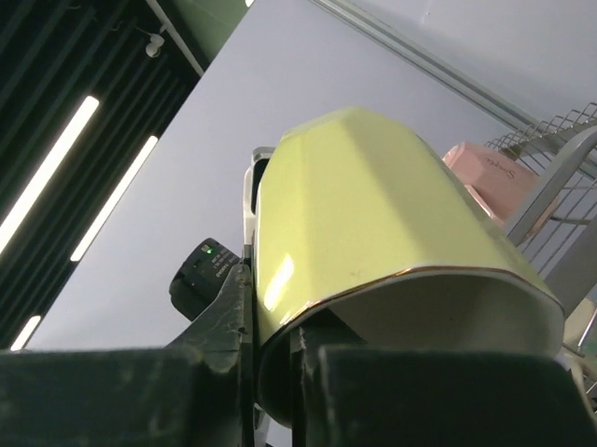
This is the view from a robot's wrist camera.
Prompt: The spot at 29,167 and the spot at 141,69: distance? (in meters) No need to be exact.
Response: around 0.85 m

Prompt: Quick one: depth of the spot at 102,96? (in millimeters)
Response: around 2208 mm

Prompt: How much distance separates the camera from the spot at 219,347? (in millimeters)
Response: around 76 mm

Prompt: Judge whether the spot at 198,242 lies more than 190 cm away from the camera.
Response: no

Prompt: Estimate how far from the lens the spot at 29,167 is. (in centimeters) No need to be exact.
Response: around 207 cm

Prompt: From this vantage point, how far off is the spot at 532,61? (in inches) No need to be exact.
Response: around 27 in

